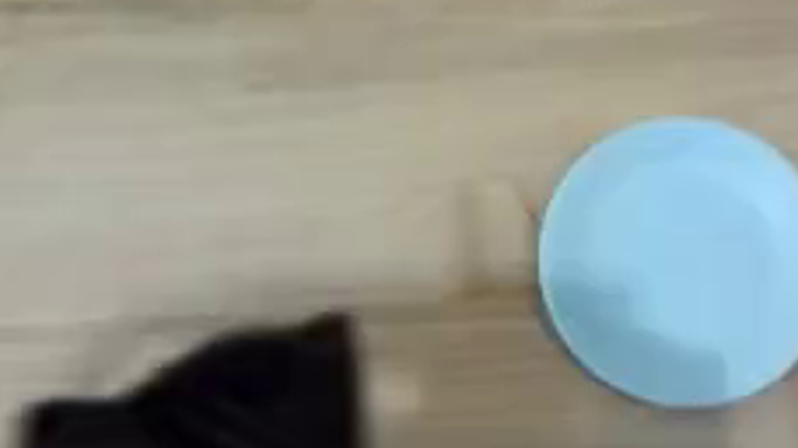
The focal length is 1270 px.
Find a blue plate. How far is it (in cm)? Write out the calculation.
Position in the image: (684, 229)
Edge pixels: (686, 120), (686, 404)
Apparent size = 404 - 120 = 284 px
Real size ~ 11.3 cm
Distance = focal length * real size / apparent size = 1270 * 11.3 / 284 = 50.5 cm
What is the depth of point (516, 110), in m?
0.52
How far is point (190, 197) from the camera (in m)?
0.52
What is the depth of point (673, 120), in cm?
51.1
